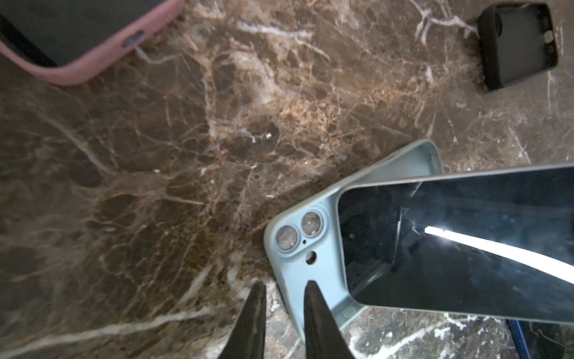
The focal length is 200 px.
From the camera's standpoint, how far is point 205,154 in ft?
0.34

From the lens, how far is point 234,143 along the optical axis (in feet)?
0.36

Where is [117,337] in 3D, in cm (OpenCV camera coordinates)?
(-7.3, 6.5, 8.8)

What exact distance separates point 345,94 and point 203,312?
0.15 m

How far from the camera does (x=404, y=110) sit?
0.16 metres

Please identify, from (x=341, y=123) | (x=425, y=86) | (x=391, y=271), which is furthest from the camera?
(x=425, y=86)

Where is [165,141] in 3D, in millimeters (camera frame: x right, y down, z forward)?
(-57, -17, 97)

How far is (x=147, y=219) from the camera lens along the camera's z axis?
3.67 inches

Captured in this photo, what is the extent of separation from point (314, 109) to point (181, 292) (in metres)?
0.12

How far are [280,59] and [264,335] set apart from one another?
0.13m

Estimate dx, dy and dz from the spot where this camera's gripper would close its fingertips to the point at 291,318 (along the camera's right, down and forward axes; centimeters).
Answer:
(0.5, 2.5, 2.3)

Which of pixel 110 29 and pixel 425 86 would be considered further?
pixel 425 86

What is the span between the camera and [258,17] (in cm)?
11.6

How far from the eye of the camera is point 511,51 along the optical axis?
21.4 cm

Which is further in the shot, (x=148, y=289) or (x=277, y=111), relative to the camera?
(x=277, y=111)

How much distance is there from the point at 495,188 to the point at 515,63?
0.778 ft

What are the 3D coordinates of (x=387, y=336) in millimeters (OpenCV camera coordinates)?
(74, 106, 145)

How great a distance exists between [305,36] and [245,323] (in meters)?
0.14

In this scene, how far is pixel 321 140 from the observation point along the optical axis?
129mm

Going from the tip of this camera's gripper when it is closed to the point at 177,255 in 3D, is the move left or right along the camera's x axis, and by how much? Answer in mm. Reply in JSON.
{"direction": "left", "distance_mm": 51}

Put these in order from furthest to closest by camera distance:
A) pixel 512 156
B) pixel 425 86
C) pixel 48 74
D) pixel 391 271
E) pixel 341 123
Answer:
pixel 512 156 → pixel 425 86 → pixel 341 123 → pixel 391 271 → pixel 48 74

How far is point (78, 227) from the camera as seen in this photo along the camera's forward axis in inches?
3.31

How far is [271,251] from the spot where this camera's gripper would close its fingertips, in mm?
22

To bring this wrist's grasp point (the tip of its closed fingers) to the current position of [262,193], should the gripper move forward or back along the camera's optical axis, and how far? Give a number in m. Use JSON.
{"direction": "forward", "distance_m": 0.019}

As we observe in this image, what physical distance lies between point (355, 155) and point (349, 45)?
0.07 meters

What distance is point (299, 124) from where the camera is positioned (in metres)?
0.12

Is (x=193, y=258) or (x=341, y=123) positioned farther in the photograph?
(x=341, y=123)
